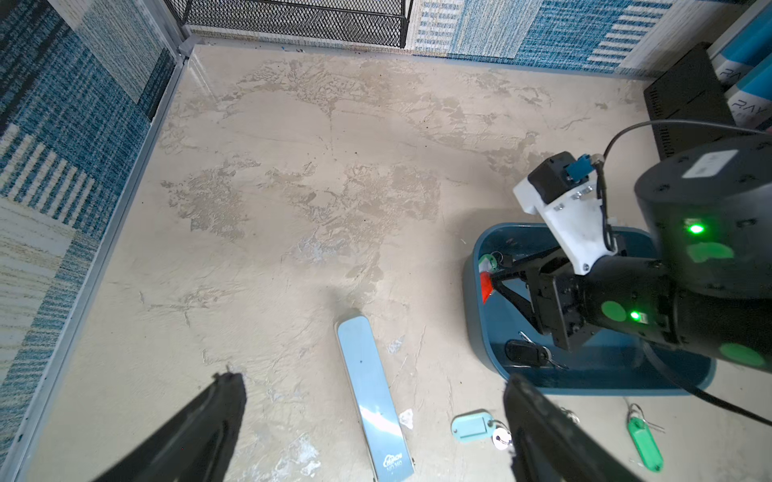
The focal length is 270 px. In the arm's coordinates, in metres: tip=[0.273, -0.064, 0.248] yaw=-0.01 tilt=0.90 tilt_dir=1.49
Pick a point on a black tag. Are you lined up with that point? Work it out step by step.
Black tag: pixel (524, 352)
Where the gripper would land, going straight down: (359, 372)
Gap right in the picture ≈ 0.197 m
Gap up in the picture ≈ 0.017 m
Picture right, in the arm's axes = (cos(yaw), sin(yaw)) = (cos(-0.01), sin(-0.01)) = (1.000, -0.010)
Picture up, in the arm's axes = (-sin(yaw), cos(yaw)) = (0.010, 1.000)
Move = gap right * picture right + gap up * picture up = 0.197 * (1.000, -0.010) + 0.017 * (0.010, 1.000) = (0.197, 0.015) m
Goal = tip + move = (0.273, -0.064) + (0.197, 0.015) = (0.470, -0.049) m
Distance to move = sqrt(0.197^2 + 0.015^2) = 0.198 m
Lined up (within 0.02 m)? 0.198 >= 0.02, so no
